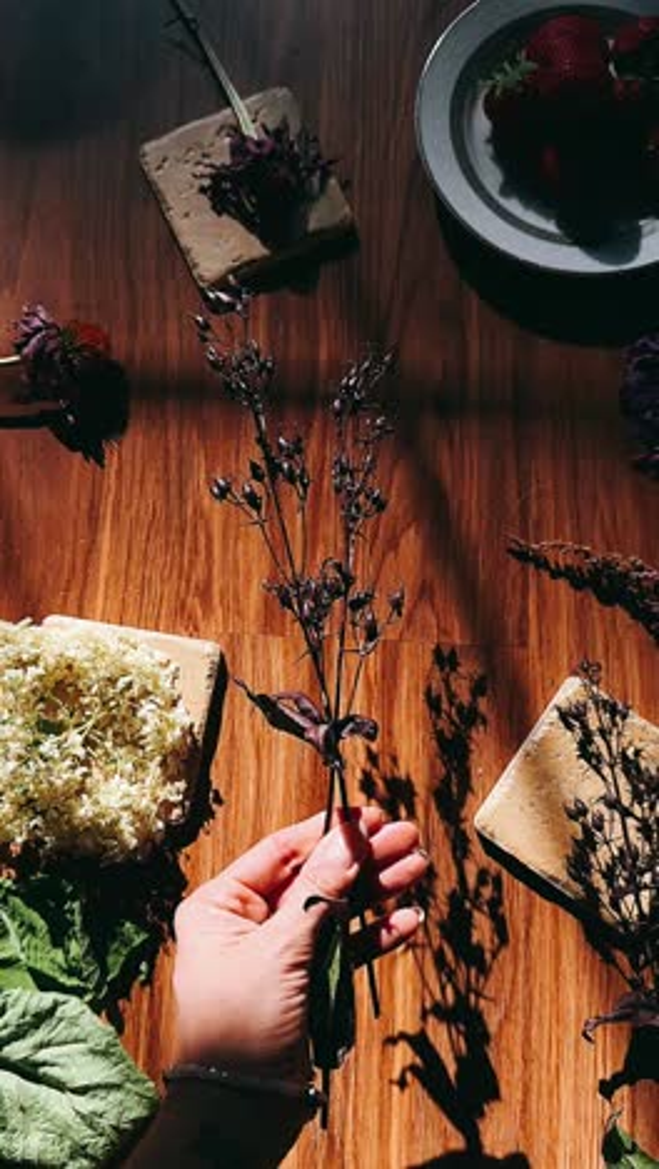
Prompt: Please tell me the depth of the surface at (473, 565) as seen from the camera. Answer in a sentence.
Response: The distance from the camera to the surface at (473, 565) is 87.7 cm.

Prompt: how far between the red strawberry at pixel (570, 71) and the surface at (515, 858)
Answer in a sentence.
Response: The segment joining the red strawberry at pixel (570, 71) and the surface at (515, 858) has a length of 33.5 cm.

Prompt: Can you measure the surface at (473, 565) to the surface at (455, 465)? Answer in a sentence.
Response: The vector from the surface at (473, 565) to the surface at (455, 465) has a length of 4.6 cm.

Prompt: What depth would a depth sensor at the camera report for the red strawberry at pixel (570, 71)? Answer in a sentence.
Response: Looking through the camera, the red strawberry at pixel (570, 71) is about 84.6 cm away.

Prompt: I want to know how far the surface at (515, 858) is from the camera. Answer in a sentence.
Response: Looking through the camera, the surface at (515, 858) is about 84.3 cm away.

